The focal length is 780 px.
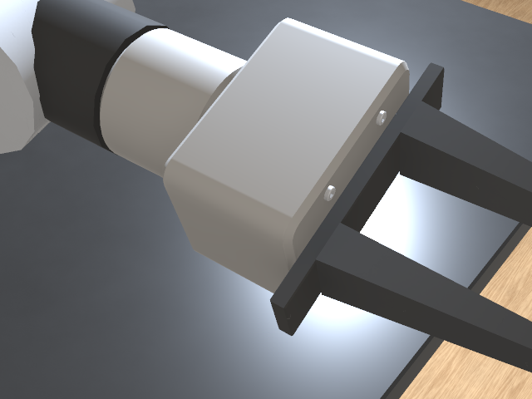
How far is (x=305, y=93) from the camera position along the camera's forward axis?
0.26m

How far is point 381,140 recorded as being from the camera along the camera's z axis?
10.71 inches

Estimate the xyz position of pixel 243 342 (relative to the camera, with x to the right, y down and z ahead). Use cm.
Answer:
(-1.3, 8.7, 48.0)

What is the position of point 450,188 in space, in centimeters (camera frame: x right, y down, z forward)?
(6.6, -0.4, 28.1)

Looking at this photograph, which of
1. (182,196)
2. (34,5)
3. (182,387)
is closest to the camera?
(182,196)

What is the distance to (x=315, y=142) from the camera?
0.25 metres

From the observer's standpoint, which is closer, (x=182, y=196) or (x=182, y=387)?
(x=182, y=196)

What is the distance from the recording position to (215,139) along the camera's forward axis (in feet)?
0.85

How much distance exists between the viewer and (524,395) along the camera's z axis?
1.54m

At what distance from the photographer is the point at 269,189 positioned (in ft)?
0.81

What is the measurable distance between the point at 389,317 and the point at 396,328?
0.766 ft

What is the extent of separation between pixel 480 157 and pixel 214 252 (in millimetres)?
100

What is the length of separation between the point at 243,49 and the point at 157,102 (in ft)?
1.50

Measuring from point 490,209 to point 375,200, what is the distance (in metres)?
0.04

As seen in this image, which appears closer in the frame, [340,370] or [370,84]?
[370,84]

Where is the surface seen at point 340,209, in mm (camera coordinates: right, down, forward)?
(25, 3, 260)

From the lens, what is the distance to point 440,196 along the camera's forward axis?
575mm

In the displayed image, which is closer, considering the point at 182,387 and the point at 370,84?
the point at 370,84

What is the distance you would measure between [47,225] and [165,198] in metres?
0.09

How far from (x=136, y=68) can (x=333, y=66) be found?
0.07m

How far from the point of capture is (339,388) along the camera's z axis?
0.46 meters

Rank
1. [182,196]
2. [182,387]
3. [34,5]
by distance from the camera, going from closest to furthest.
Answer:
[182,196] < [34,5] < [182,387]

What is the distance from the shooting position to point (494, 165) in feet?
0.86
